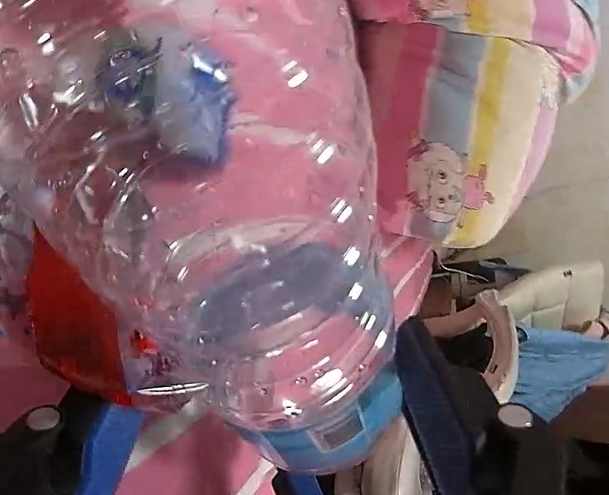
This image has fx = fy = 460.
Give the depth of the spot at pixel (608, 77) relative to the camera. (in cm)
148.3
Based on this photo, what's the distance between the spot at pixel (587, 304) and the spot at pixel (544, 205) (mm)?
576
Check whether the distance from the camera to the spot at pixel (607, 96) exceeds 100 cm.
Yes
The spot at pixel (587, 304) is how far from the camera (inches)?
47.5
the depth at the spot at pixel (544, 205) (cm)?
165.8
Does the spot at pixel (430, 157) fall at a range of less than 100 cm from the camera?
Yes
